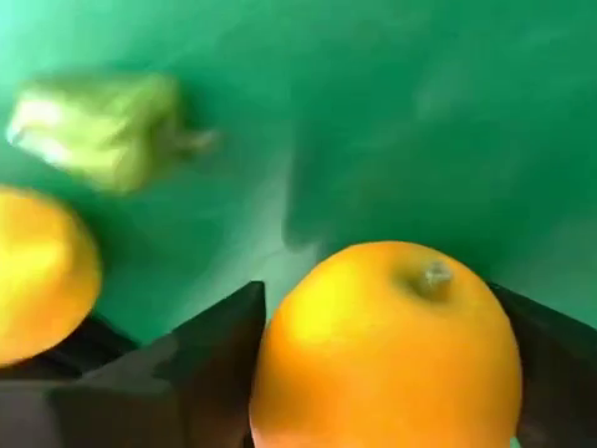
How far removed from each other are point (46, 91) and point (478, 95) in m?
0.091

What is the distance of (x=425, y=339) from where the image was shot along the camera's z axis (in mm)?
69

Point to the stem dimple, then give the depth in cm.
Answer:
(433, 276), 7.9 cm

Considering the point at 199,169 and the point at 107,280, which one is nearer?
the point at 199,169

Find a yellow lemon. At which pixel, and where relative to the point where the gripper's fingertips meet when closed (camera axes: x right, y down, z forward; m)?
(3, 280), offset (-0.094, -0.006, 0.000)

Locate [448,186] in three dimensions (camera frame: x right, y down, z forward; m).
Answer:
(0.036, -0.009, 0.093)

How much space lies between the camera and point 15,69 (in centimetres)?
11.0

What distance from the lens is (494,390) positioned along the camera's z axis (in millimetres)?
68

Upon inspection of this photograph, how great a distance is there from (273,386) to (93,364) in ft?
0.381

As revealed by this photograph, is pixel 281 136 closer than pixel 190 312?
Yes

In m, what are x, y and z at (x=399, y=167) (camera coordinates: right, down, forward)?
(0.024, -0.013, 0.093)

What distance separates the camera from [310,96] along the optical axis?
9.1 cm

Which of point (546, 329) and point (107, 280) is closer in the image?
point (546, 329)

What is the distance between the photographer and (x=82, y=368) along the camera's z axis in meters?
0.160

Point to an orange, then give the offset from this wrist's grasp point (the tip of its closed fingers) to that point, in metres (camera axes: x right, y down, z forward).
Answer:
[386, 355], offset (-0.005, 0.002, -0.040)

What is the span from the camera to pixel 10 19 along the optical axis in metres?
0.102

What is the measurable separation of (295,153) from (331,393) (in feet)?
0.183

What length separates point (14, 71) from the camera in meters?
0.110

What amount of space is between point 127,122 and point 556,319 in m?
0.098

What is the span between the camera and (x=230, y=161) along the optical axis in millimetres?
105
